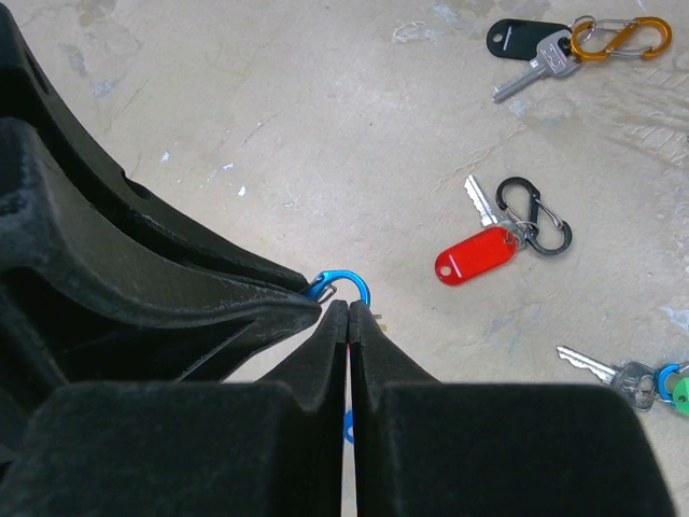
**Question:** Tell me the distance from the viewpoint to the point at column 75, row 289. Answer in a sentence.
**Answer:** The estimated depth of the point at column 75, row 289 from the camera is 5 centimetres.

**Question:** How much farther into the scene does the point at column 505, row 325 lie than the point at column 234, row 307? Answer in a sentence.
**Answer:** The depth of the point at column 505, row 325 exceeds that of the point at column 234, row 307 by 14 centimetres.

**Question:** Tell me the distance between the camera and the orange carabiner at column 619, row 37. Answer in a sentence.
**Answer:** By my estimate, the orange carabiner at column 619, row 37 is 23 centimetres from the camera.

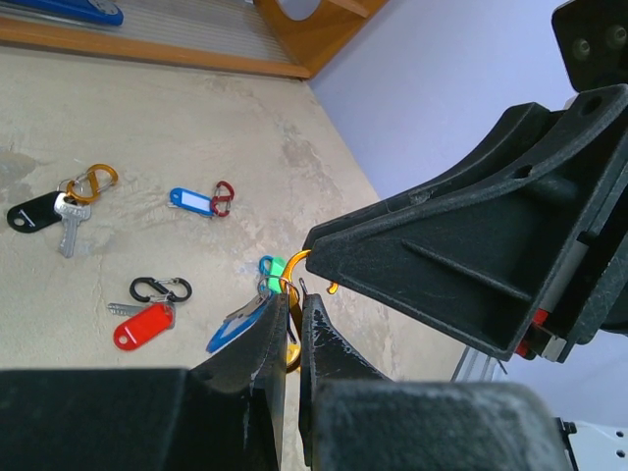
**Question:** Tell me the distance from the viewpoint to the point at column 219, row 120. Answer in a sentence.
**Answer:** The estimated depth of the point at column 219, row 120 from the camera is 47 centimetres.

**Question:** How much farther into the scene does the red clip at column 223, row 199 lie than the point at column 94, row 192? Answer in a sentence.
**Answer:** The depth of the red clip at column 223, row 199 exceeds that of the point at column 94, row 192 by 10 centimetres.

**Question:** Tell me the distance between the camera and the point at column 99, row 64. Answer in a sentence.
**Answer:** By my estimate, the point at column 99, row 64 is 38 centimetres from the camera.

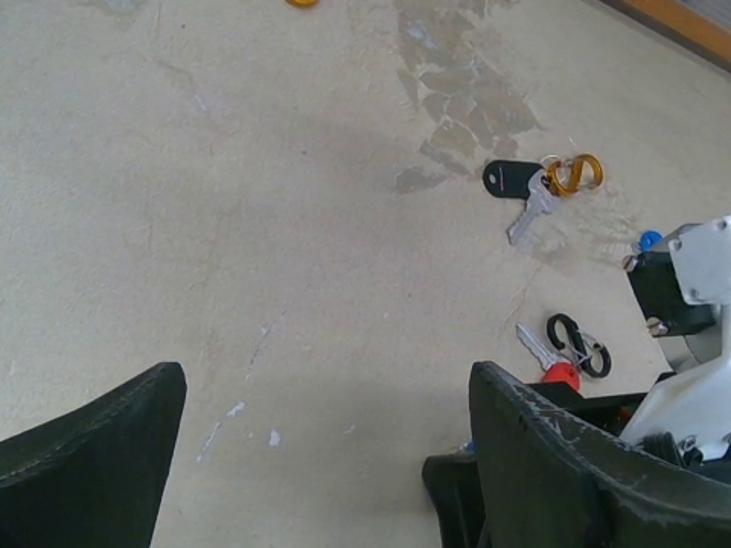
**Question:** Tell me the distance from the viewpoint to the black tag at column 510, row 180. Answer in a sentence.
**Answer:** The estimated depth of the black tag at column 510, row 180 from the camera is 35 centimetres.

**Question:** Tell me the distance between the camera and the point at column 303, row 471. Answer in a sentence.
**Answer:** By my estimate, the point at column 303, row 471 is 27 centimetres from the camera.

